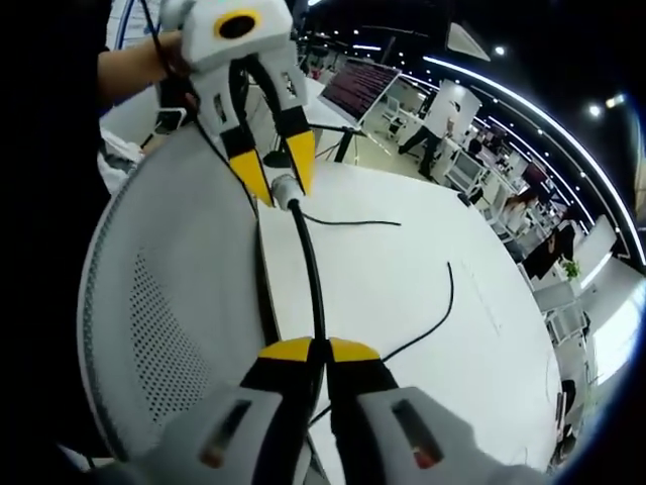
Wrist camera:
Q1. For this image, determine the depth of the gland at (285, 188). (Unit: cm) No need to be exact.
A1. Around 14 centimetres.

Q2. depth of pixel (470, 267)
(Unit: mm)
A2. 569 millimetres.

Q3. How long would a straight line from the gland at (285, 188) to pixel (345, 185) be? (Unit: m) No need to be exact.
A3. The distance is about 0.50 metres.

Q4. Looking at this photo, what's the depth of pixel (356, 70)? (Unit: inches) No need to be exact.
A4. The camera is 24 inches from pixel (356, 70).

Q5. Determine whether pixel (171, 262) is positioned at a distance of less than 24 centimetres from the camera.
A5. yes

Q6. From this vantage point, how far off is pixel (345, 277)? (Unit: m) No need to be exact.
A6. 0.39 metres or so.

